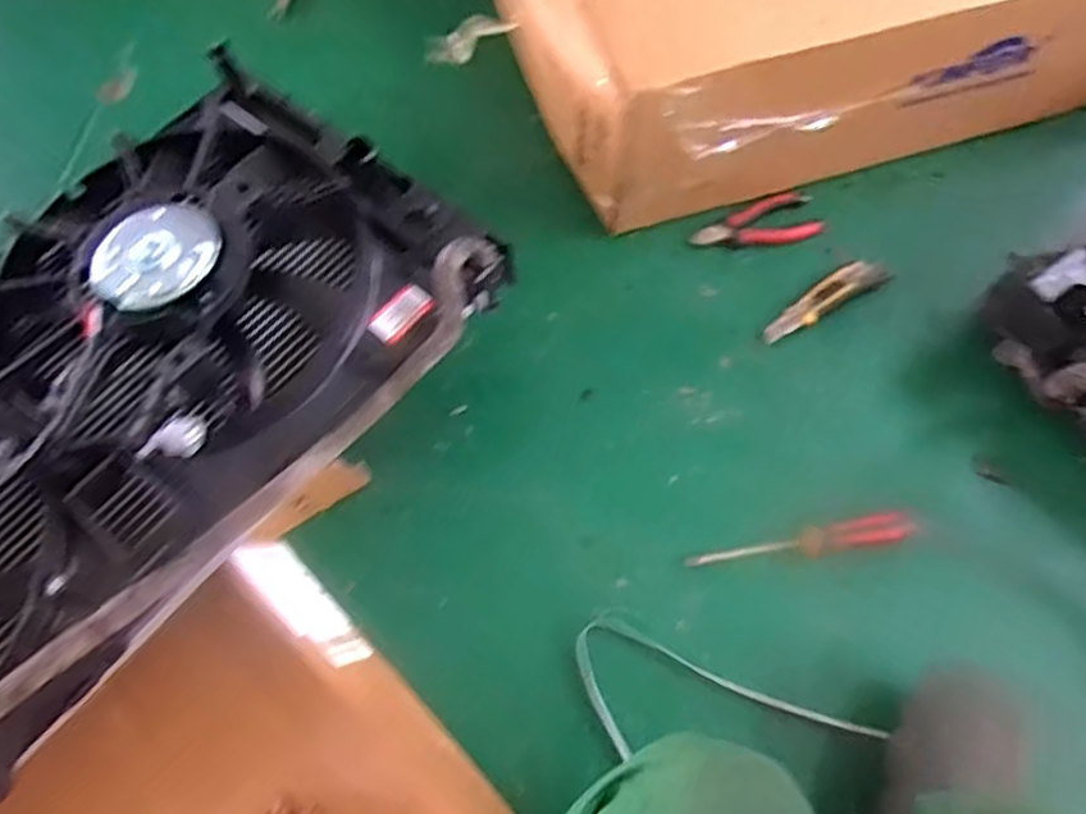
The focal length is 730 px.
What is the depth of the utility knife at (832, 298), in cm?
83.4
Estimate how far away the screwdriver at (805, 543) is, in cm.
72.5
